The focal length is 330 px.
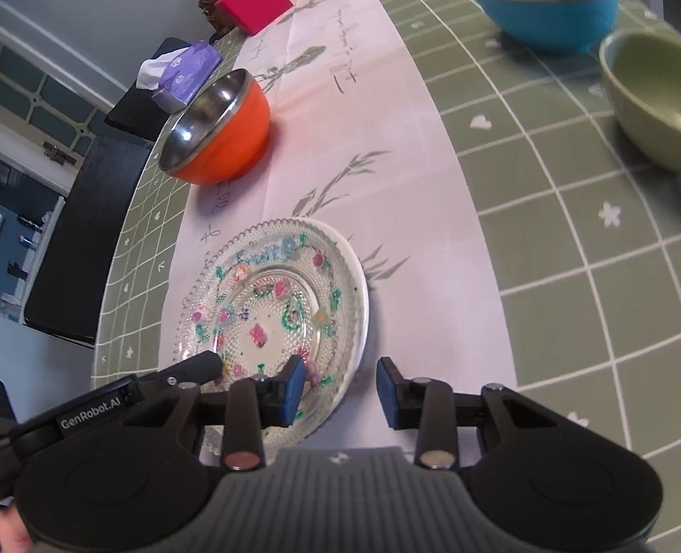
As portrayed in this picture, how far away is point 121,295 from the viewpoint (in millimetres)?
393

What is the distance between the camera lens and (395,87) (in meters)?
0.251

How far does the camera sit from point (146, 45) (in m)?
0.832

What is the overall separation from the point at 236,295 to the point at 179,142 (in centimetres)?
20.8

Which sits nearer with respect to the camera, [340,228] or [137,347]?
[340,228]

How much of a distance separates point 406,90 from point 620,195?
0.609 ft

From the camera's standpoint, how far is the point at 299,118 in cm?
30.6

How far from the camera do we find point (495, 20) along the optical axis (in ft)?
0.595

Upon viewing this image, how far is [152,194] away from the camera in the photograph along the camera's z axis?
459mm

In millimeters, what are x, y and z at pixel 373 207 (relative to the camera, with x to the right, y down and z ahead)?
(21, -45, 214)

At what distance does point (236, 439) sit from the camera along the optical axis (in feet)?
0.204

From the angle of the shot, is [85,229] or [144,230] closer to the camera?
[144,230]

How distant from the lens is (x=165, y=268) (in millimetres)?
339

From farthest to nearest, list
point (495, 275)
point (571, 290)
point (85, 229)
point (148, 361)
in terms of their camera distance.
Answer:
point (85, 229) → point (148, 361) → point (495, 275) → point (571, 290)

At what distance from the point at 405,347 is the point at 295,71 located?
368mm

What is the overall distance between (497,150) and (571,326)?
115 millimetres

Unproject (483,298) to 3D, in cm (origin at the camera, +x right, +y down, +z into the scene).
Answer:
(7.1, 1.1, 15.6)

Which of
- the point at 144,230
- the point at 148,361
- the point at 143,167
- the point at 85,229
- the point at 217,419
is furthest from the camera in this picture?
the point at 143,167

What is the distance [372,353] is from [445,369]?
41mm

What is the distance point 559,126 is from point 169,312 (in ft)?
1.203

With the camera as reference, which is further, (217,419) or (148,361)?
(148,361)

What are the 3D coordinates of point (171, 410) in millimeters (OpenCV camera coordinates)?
(-46, 36, 76)

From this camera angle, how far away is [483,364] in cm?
14.4
